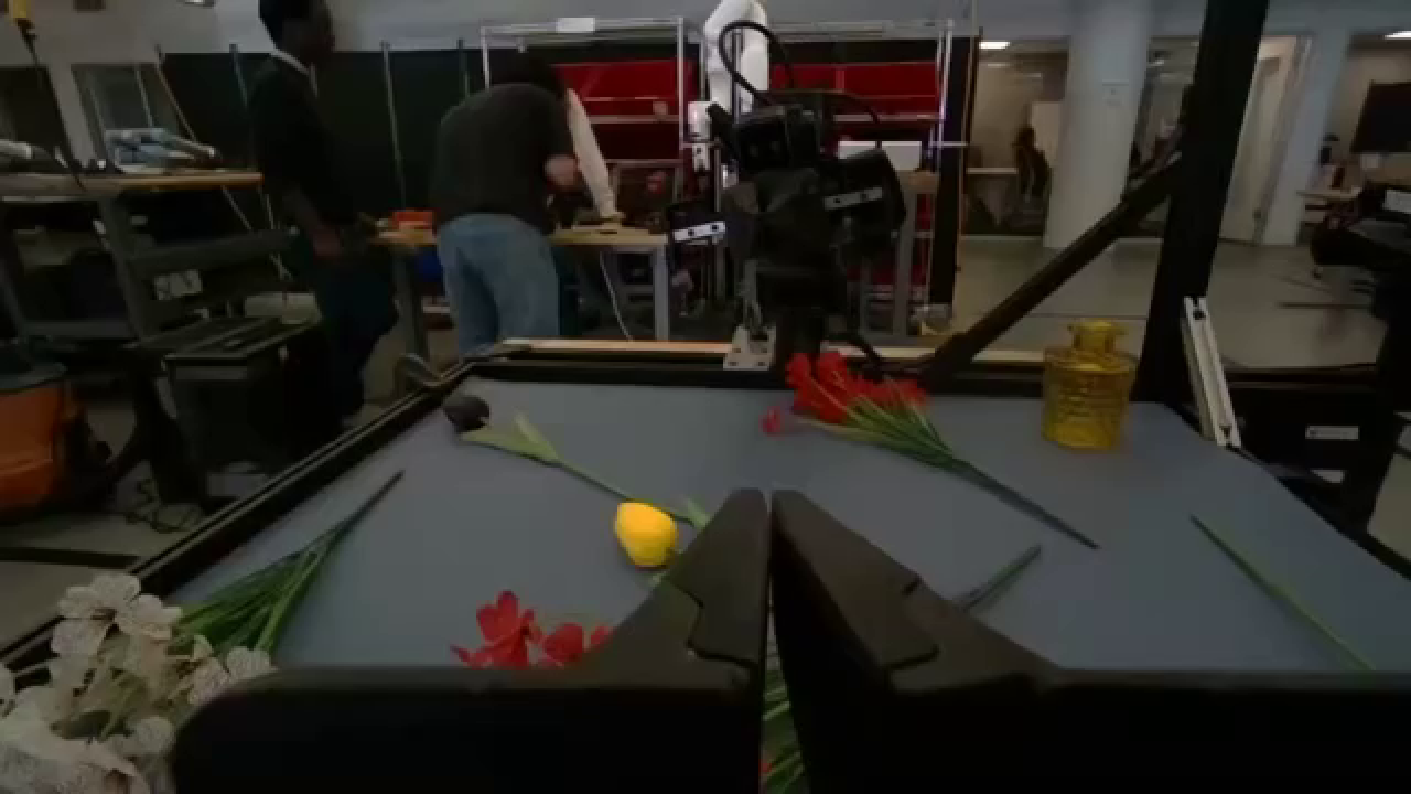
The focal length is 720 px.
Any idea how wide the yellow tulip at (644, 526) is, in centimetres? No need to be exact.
Looks like 4 centimetres.
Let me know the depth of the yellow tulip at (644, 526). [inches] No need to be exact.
Somewhere near 17 inches.
